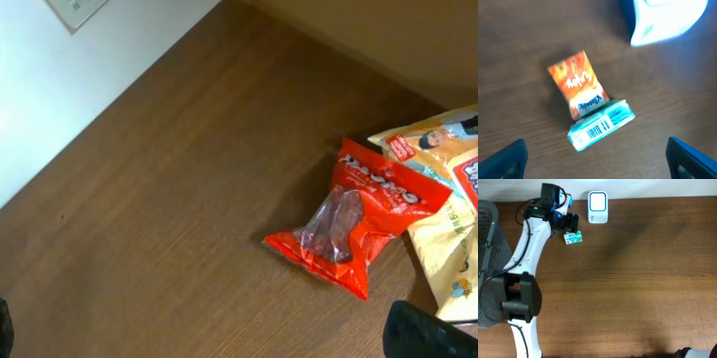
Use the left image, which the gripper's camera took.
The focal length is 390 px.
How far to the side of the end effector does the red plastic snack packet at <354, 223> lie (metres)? Should be 0.148 metres to the right.
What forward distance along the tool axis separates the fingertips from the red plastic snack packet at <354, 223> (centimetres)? About 24.0 centimetres, forward only.
